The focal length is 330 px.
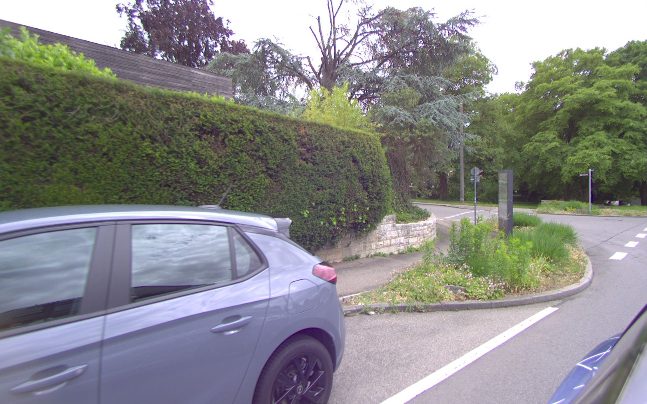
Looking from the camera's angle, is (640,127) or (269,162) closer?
(269,162)

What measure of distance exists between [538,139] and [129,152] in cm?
3626

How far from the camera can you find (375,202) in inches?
302

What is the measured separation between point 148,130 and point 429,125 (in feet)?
26.8

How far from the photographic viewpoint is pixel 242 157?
208 inches

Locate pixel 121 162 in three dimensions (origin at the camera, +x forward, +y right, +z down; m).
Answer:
(4.26, -2.52, -0.44)

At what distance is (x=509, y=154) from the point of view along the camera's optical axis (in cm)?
3451

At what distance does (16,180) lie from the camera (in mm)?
3590

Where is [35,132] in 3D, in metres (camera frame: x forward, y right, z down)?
(3.71, -3.15, -0.70)

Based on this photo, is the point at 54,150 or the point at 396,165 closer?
the point at 54,150

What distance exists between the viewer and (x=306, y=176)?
609cm

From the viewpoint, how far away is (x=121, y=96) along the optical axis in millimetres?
4272

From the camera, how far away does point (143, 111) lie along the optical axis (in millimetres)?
4401

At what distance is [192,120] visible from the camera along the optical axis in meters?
4.80

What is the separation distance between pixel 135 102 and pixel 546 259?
7668 millimetres

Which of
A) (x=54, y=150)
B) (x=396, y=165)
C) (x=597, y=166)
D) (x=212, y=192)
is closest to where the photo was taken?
(x=54, y=150)

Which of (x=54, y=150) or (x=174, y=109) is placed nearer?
(x=54, y=150)

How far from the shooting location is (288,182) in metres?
5.86

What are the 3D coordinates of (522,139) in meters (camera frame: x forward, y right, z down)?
(35.14, 21.38, -5.88)

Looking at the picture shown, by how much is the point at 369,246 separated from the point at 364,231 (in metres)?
0.52

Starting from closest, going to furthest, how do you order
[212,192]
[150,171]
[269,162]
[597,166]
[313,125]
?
[150,171]
[212,192]
[269,162]
[313,125]
[597,166]

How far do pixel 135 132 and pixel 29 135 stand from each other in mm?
1100

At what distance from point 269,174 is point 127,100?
2.25m
